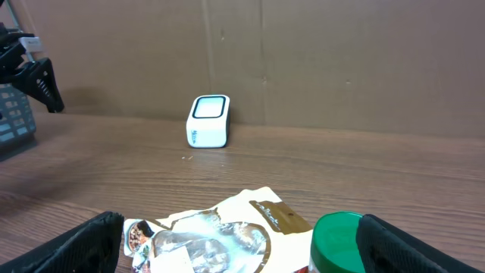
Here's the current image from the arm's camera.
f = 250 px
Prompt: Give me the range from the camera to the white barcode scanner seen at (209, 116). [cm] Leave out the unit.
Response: 55.9

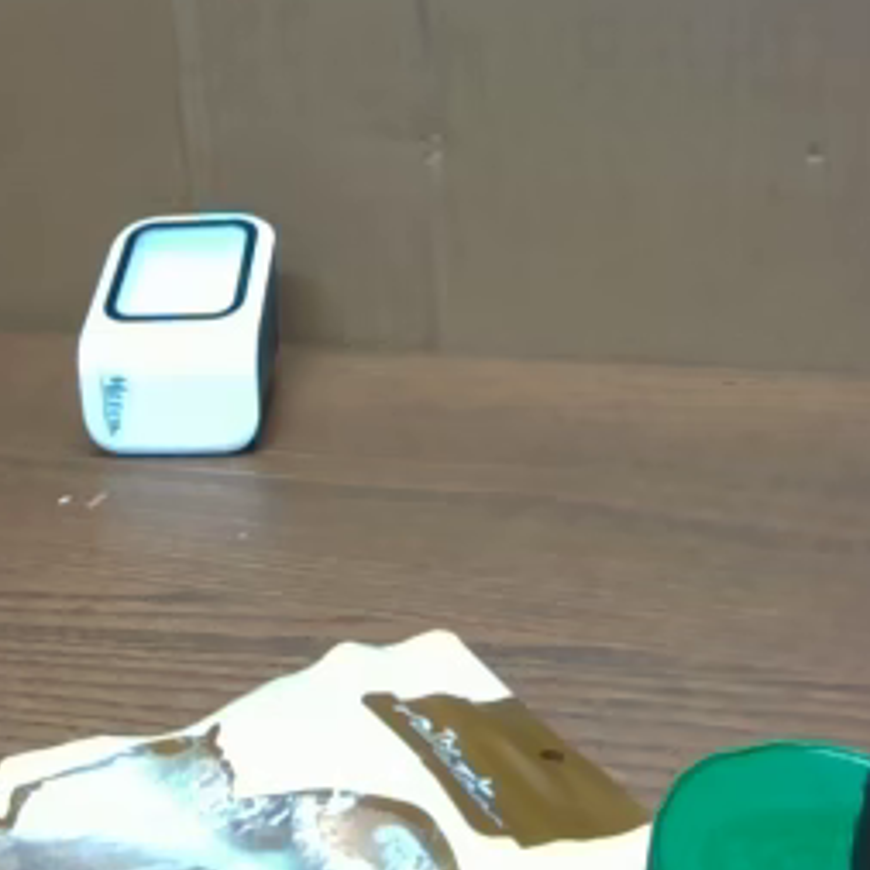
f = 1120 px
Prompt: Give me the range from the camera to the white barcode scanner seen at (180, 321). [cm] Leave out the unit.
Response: 55.5

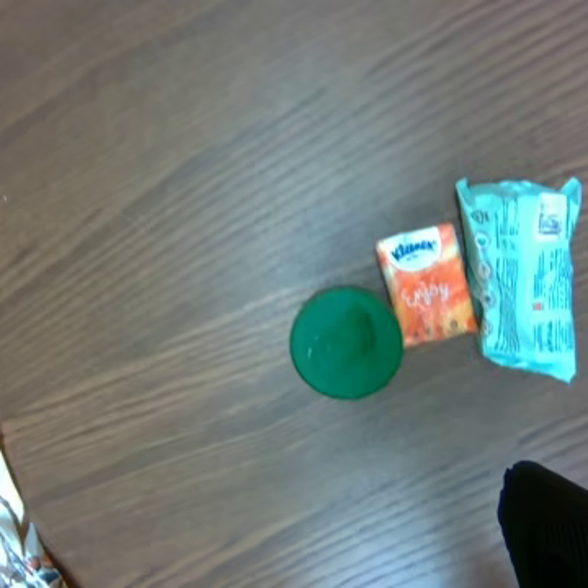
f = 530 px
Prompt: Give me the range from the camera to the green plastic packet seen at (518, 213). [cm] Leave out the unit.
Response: 34.2

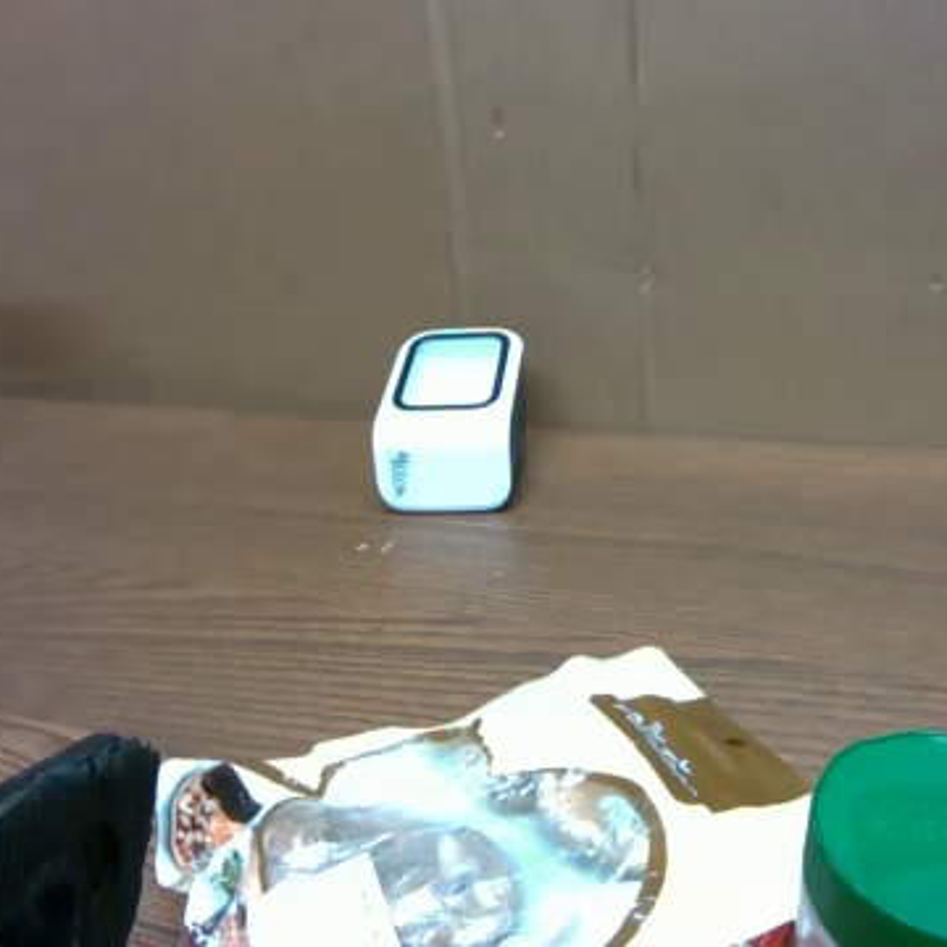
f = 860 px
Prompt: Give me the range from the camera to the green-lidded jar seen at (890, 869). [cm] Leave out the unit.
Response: 19.9

